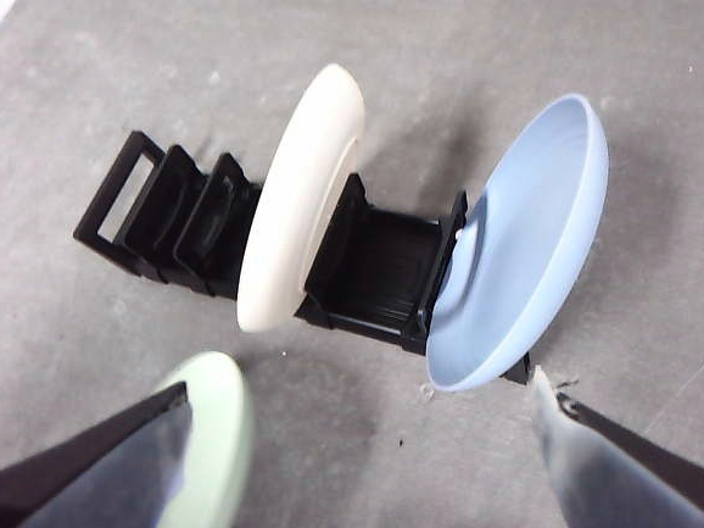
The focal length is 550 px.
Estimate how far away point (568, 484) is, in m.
0.12
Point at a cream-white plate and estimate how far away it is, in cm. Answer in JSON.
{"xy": [300, 194], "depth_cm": 31.2}
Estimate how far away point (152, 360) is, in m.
0.51
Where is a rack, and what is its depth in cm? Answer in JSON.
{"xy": [368, 276], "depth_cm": 47.1}
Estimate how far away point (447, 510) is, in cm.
39.0
